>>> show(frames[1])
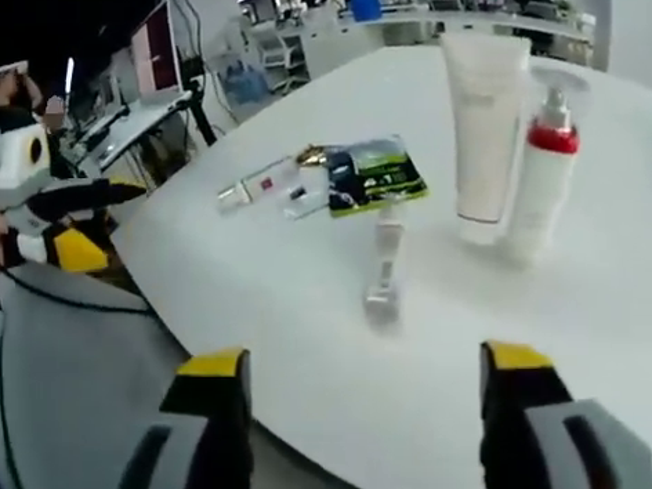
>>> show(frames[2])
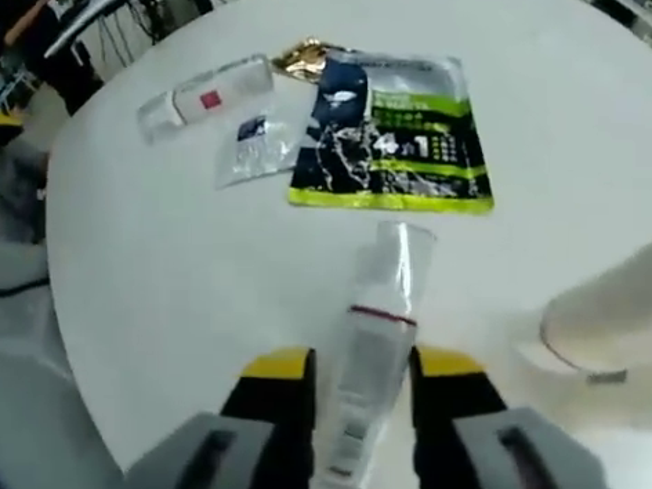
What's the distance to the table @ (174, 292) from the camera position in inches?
6.0
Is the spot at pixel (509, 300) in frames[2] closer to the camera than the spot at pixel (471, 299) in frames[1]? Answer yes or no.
yes
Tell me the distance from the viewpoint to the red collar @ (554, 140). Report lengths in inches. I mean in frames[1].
5.2
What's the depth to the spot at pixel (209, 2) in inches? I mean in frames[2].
17.7
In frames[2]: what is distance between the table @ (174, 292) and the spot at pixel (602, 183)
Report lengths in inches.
11.8
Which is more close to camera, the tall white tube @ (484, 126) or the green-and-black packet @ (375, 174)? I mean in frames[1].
tall white tube
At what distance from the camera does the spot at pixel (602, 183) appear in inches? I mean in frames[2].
5.4
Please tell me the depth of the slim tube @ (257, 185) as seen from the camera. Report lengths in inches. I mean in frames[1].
15.2
